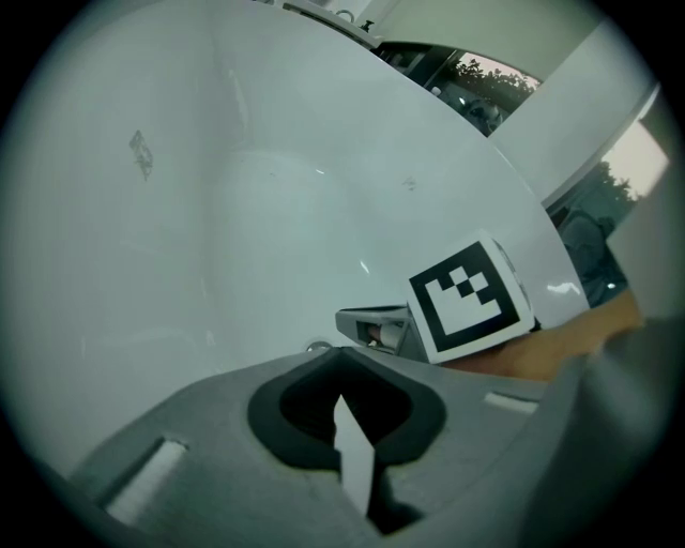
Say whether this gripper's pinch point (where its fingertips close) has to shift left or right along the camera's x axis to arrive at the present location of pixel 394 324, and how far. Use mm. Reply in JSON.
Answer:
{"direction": "right", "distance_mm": 35}

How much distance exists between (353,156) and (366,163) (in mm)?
71

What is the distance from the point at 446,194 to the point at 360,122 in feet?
1.398

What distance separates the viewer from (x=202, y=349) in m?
0.229

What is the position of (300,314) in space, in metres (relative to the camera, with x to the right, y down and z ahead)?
(-0.093, 0.093, 0.339)

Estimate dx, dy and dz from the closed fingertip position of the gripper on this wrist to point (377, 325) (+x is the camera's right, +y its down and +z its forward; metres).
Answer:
(0.024, -0.003, 0.035)

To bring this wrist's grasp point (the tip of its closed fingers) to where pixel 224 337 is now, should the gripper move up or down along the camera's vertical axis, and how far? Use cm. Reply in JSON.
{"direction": "down", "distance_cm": 7.3}

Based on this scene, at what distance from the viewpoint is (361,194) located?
1.611 ft

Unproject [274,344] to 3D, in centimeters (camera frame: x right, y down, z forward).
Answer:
(-13.7, 14.5, 29.4)

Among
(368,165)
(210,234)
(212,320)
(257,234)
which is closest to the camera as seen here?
(212,320)

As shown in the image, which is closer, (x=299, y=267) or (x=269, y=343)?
(x=269, y=343)

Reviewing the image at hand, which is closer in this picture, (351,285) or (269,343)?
(269,343)

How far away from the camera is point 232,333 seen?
0.267 meters

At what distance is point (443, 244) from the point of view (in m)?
0.322

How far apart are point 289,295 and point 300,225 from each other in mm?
202

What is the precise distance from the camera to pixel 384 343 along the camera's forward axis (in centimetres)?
13.5

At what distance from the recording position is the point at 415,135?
1.128 feet

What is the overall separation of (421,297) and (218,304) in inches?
13.52

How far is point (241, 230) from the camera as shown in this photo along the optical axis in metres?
0.345

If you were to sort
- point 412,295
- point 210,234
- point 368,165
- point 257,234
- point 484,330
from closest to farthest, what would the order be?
point 484,330
point 412,295
point 210,234
point 257,234
point 368,165

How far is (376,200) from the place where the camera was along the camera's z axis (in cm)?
45.0

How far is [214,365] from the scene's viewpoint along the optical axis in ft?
0.753

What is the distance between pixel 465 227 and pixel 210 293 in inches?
21.10

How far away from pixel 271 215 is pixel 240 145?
34.0 cm

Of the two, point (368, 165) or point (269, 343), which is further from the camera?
point (368, 165)

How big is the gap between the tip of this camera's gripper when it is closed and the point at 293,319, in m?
0.252

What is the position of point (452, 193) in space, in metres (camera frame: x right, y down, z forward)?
(0.244, -0.176, 0.300)
